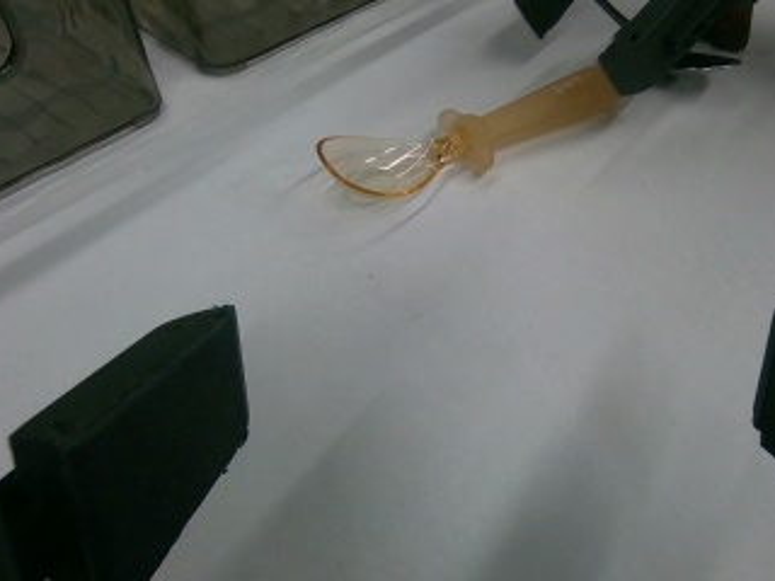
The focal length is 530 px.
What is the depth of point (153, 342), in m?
0.073
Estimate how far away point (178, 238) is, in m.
0.150
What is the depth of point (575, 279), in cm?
16.1
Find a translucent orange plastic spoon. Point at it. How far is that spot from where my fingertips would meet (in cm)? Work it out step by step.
Where the fingertips would meet: at (497, 325), depth ≈ 11.4 cm
Translucent orange plastic spoon: at (386, 168), depth ≈ 17.8 cm
Ahead = object depth − fingertip depth = 17.8 − 11.4 = 6.4 cm
Right of the fingertips ≈ -3.2 cm
Down from the fingertips ≈ -4.9 cm
Straight-line distance = √(ahead² + right² + down²) = √(6.4² + (-3.2)² + (-4.9)²) = 8.7 cm
